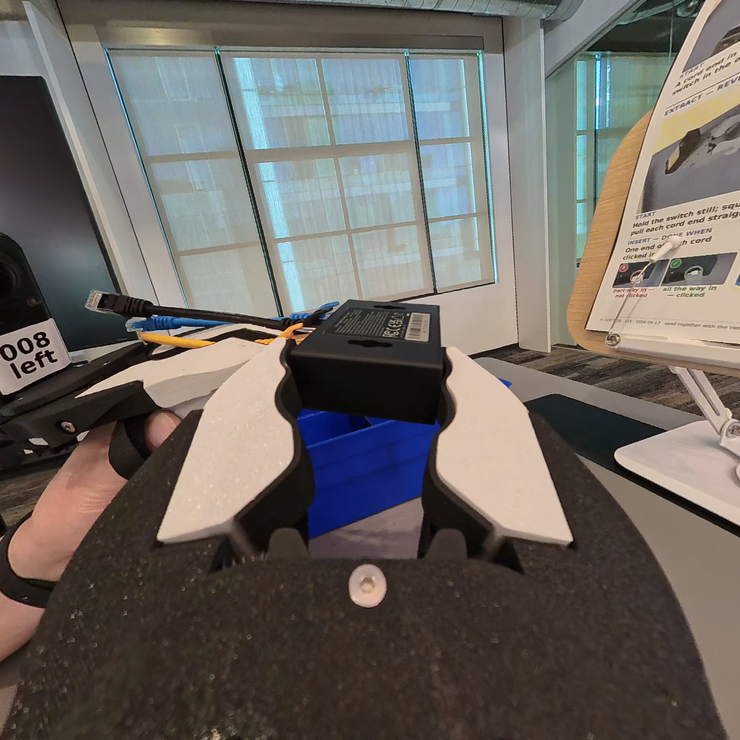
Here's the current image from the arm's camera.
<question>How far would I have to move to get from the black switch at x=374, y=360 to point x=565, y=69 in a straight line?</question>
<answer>398.0 centimeters.</answer>
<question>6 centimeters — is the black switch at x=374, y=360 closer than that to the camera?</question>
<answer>No.</answer>
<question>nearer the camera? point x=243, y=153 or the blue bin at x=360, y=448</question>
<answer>The blue bin at x=360, y=448.</answer>
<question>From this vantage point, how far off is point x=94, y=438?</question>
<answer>16.3 centimeters.</answer>
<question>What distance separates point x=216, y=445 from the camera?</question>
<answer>7.7 centimeters.</answer>
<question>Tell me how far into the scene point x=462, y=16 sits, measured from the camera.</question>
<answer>266.7 centimeters.</answer>
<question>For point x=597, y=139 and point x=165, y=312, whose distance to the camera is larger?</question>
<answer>Point x=597, y=139.</answer>
